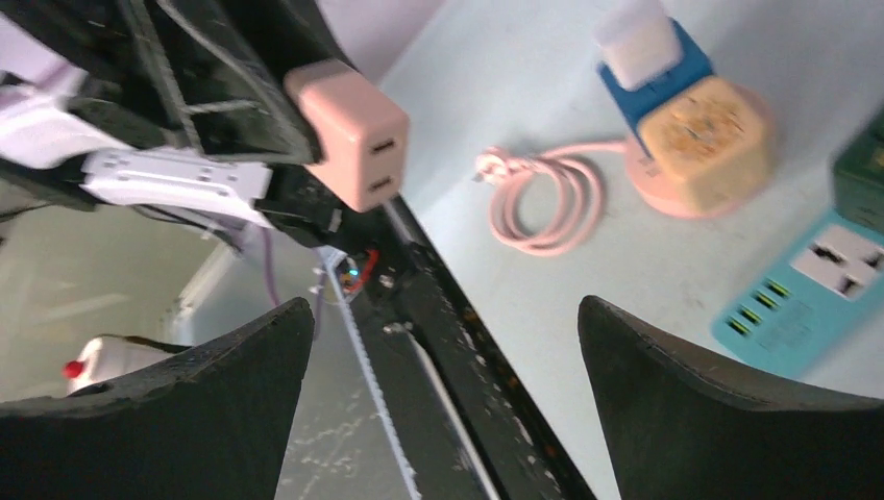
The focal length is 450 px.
Is the pixel column number of the teal power strip lower than that of the image's centre column? no
If depth keying removed only the more distant of the plug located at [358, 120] and the teal power strip, would the teal power strip stay in the picture? no
To drag a selection box from the center of the teal power strip to the center of the dark green socket cube located at [860, 160] in top-origin pixel coordinates, would the y displacement be positive or negative? negative
If this photo were cropped to just its left half, would most of the teal power strip survive the crop? no
If the dark green socket cube located at [860, 160] slid into the plug, which way would the plug get knocked from the camera's view, left or right? left
Scanning the photo from top to bottom, which of the plug or the teal power strip would you reach first? the plug
